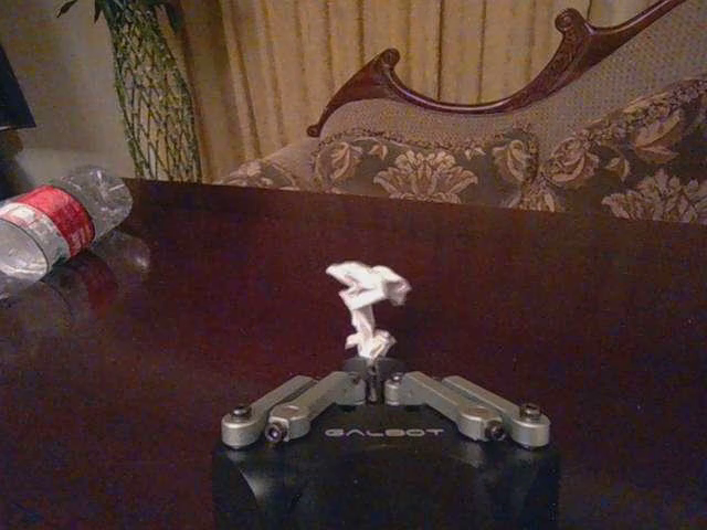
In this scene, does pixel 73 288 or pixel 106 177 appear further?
pixel 106 177

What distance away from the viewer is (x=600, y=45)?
4.161 ft

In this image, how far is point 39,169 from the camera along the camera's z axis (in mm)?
2210

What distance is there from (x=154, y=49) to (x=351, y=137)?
971mm

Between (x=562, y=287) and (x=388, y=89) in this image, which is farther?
(x=388, y=89)

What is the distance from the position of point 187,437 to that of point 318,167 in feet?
4.404

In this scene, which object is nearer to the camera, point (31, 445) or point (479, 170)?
point (31, 445)

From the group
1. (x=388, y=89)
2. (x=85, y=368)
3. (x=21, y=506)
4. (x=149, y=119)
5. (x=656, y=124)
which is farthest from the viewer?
(x=149, y=119)

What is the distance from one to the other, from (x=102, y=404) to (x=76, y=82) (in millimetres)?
2708

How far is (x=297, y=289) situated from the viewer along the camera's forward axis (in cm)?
31.2

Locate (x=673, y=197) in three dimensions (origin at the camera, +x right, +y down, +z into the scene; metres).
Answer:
(0.808, -0.178, 1.063)

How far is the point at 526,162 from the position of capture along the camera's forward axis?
4.182 feet

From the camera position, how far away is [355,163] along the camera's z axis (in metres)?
1.402

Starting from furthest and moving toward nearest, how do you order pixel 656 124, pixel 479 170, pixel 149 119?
1. pixel 149 119
2. pixel 479 170
3. pixel 656 124

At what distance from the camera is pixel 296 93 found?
227.2 centimetres

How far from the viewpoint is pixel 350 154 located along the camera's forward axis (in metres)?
1.406

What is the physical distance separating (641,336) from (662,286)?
0.062m

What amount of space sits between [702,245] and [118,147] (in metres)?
2.899

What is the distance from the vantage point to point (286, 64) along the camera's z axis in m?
2.211

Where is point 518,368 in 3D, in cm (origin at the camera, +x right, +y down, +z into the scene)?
(8.9, 5.2, 22.5)

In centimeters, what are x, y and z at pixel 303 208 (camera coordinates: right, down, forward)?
(-4.7, -6.2, 44.5)

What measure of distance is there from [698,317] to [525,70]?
1884mm

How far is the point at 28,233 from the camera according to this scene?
33.5cm
